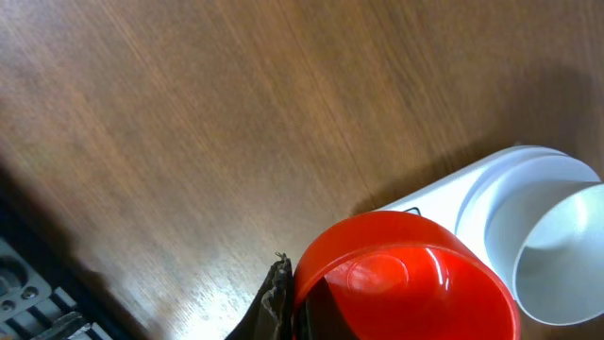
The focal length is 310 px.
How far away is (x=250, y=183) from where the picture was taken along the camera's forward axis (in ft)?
0.86

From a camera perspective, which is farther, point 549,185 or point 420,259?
point 549,185

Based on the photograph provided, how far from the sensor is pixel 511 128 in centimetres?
28.6

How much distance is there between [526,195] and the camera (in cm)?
24.0

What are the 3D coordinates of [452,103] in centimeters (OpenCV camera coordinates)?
(13.2, -5.9, 27.0)

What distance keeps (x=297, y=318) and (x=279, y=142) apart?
0.639ft

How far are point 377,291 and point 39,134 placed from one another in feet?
0.87

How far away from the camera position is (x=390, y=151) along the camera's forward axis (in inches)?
10.77

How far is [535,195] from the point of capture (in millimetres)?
231

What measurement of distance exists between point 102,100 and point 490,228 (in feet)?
1.07

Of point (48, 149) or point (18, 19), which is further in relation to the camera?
point (48, 149)

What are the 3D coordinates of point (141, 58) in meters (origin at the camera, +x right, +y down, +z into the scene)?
(-0.119, -0.083, 0.224)

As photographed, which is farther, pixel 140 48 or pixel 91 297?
pixel 91 297

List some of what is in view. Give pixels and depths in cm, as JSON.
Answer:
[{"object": "red plastic scoop", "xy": [396, 278], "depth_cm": 10.1}]

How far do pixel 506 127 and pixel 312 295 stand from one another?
293 mm

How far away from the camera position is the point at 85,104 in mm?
227

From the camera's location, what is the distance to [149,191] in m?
0.25

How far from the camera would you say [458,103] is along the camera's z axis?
10.66 inches
